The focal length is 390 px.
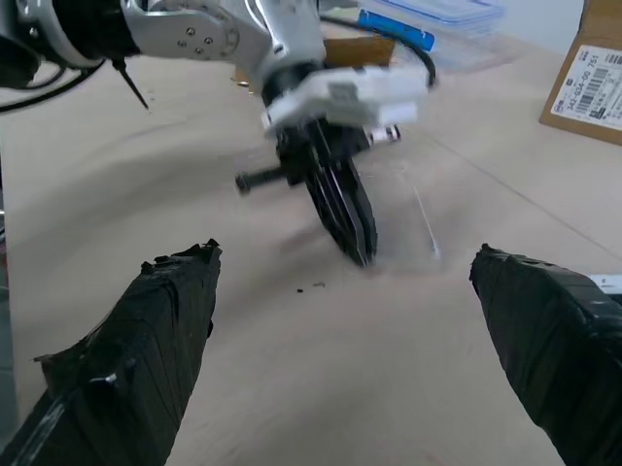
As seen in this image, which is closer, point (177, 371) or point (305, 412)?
point (177, 371)

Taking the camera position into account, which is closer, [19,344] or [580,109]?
[19,344]

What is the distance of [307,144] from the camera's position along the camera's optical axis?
245 mm

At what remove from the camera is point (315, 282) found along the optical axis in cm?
24.9

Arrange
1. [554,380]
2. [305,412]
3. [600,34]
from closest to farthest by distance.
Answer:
1. [554,380]
2. [305,412]
3. [600,34]

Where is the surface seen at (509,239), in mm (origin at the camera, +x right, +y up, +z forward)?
(148, -4, 279)

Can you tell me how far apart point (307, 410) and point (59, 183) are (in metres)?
0.283

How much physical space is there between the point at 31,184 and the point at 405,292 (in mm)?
316

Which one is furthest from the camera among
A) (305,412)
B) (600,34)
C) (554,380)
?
(600,34)

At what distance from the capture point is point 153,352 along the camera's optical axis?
62 millimetres

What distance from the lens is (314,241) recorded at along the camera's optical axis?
274 mm

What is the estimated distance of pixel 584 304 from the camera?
0.209 ft

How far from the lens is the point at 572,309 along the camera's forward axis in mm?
64

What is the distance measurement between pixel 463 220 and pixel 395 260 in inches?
2.84

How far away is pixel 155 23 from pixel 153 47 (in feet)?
0.052

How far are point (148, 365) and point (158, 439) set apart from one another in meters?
0.015

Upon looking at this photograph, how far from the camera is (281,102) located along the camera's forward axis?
246 mm

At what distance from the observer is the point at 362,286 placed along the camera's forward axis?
0.810 ft

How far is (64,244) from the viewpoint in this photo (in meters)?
0.273

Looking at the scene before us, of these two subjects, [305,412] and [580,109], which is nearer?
[305,412]

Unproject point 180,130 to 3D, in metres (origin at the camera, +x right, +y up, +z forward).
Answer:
(-0.128, 0.104, 0.387)

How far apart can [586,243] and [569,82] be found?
199 mm

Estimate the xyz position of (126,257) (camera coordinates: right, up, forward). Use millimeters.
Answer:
(-124, -17, 264)
